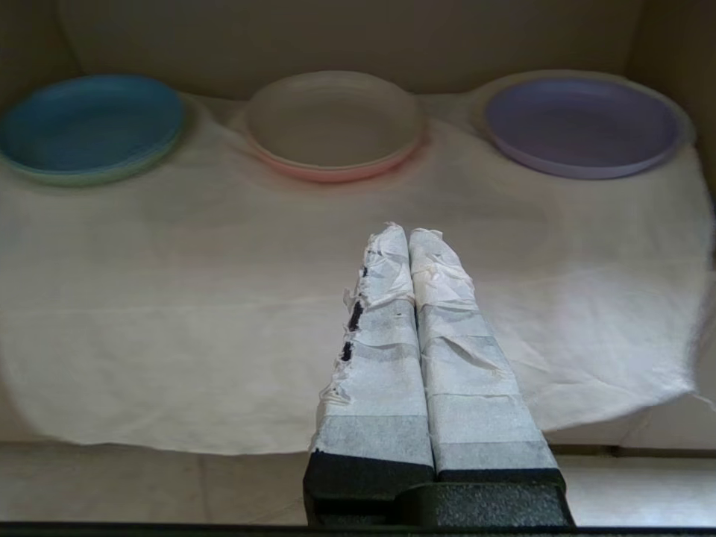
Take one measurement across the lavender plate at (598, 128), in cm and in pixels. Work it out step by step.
Physical size ≈ 20.1 cm
Edges: (488, 128), (681, 128)
Size in pixels = 681 − 488 = 193 px
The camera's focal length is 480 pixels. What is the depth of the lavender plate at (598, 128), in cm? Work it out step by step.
Depth = focal length × physical size ÷ size in pixels = 480 × 20.1 ÷ 193 = 50.0 cm
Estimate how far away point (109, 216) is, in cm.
48.1
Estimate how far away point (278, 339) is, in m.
0.454
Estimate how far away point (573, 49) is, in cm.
67.1
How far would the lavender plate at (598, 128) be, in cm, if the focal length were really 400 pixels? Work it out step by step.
Depth = focal length × physical size ÷ size in pixels = 400 × 20.1 ÷ 193 = 41.7 cm
